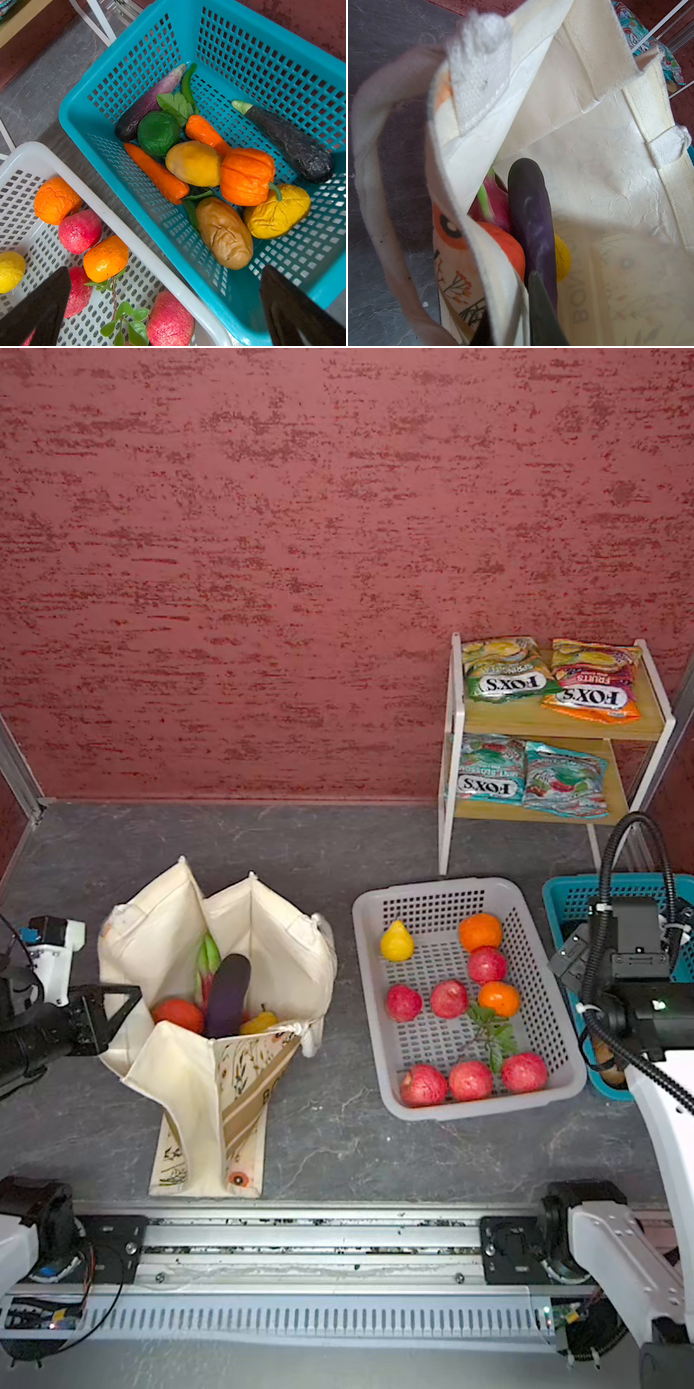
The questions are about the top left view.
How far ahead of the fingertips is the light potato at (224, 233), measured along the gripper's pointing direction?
about 10.9 centimeters
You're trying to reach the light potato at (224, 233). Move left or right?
right
